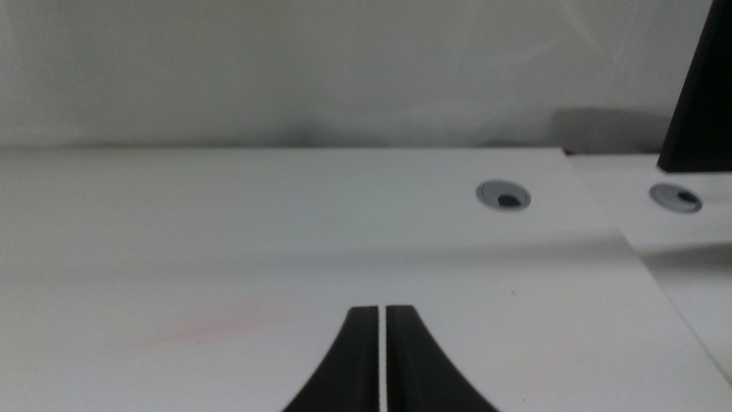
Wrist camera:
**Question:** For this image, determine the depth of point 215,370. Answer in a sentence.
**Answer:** I'd estimate 0.360 m.

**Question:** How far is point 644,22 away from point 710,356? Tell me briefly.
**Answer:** Looks like 0.404 m.

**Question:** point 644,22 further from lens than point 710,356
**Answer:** yep

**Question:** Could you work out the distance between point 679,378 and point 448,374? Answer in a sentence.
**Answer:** It's about 0.373 m.

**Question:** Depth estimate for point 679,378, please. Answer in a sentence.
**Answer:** The depth is 0.374 m.

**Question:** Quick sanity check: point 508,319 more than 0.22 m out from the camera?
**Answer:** yep

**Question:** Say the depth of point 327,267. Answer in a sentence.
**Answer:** I'd say 0.448 m.

